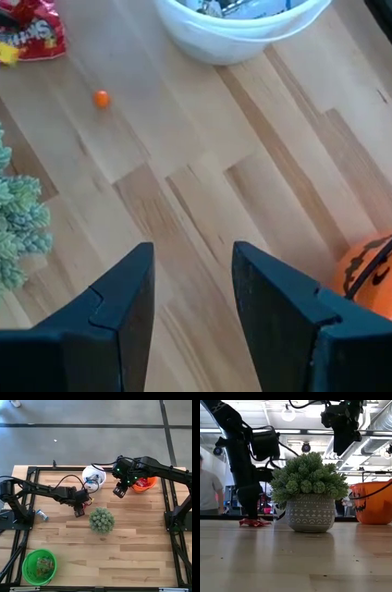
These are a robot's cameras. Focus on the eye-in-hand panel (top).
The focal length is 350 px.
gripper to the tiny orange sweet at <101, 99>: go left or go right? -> Left
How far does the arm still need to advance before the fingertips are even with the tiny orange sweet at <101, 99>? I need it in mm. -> Roughly 232 mm
